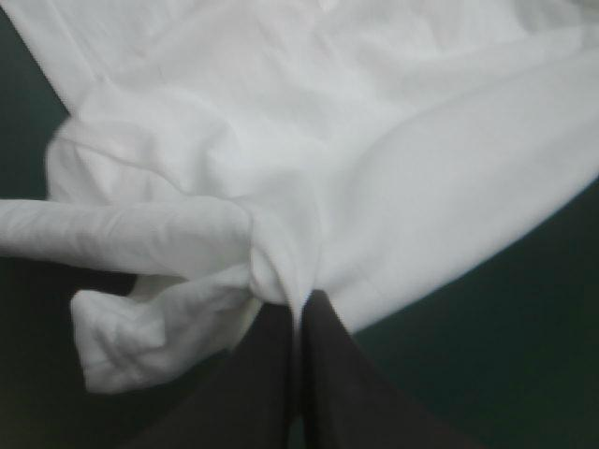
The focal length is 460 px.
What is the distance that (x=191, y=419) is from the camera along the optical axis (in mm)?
65

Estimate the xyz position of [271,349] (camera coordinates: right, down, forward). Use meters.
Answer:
(-0.004, 0.028, 0.086)

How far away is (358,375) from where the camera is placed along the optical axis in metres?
0.078

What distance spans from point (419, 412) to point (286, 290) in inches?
1.98

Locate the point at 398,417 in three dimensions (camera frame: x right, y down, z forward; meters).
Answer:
(0.014, 0.030, 0.066)

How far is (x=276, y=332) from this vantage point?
0.305 ft

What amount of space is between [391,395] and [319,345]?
0.062 ft

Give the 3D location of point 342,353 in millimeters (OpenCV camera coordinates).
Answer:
(9, 28, 85)

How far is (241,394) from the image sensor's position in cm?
7.2

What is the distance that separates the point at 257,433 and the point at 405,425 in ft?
0.066

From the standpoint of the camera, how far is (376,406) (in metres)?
0.069

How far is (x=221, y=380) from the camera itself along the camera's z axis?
0.251ft

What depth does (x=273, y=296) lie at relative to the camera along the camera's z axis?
0.357 feet

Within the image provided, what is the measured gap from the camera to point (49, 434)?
0.745ft

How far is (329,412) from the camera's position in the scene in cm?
6.7

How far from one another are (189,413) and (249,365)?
16 millimetres
